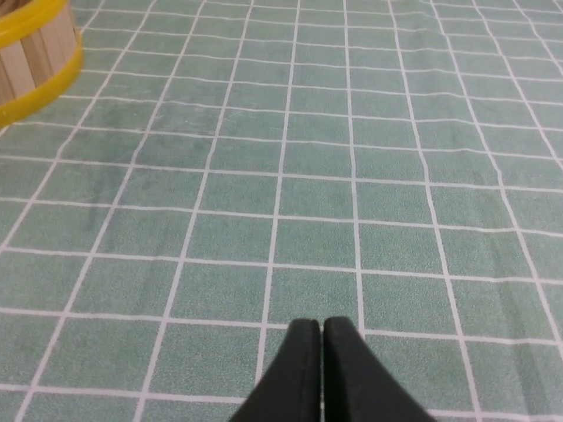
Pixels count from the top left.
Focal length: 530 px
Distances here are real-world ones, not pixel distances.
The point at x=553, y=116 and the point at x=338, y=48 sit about 7.9 in from each other.
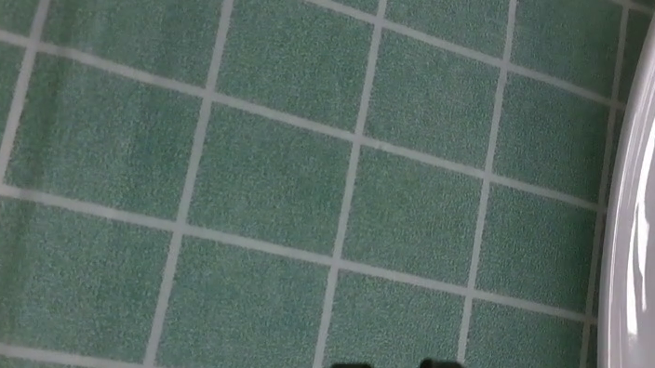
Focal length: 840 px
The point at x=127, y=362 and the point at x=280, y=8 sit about 4.5 in from each other.
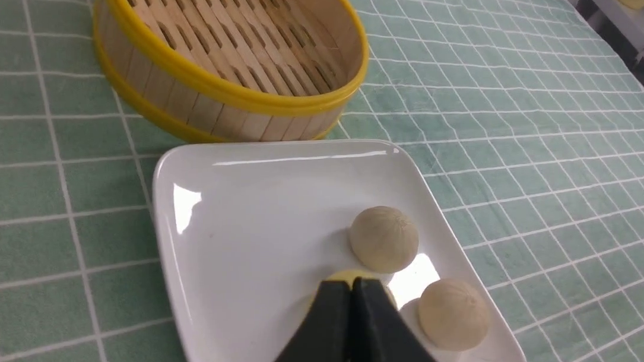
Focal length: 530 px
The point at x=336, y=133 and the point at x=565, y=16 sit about 30.3 in from each other.
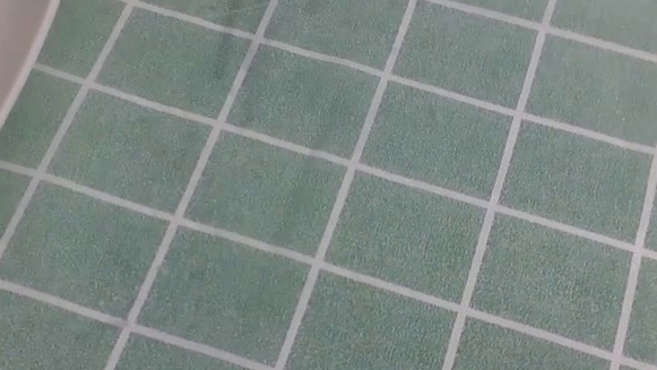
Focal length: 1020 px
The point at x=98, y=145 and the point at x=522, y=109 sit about 5.9 in from each other.
